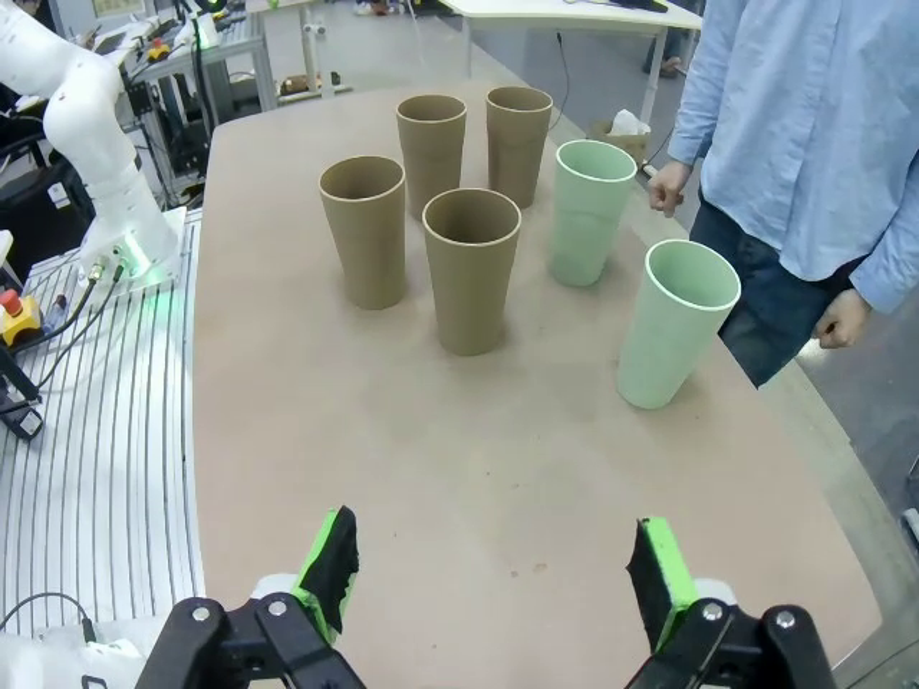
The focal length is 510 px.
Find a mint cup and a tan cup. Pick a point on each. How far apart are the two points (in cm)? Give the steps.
Mint cup: at (678, 276), depth ~ 44.5 cm
Tan cup: at (365, 218), depth ~ 47.2 cm
Gap across the image ~ 29.9 cm
Depth gap = 47.2 - 44.5 = 2.7 cm
Distance = sqrt(gap across the image**2 + depth gap**2) = sqrt(29.9**2 + 2.7**2) = 30.0 cm
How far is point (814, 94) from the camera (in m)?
0.49
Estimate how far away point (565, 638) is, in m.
0.37
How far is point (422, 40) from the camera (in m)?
3.78
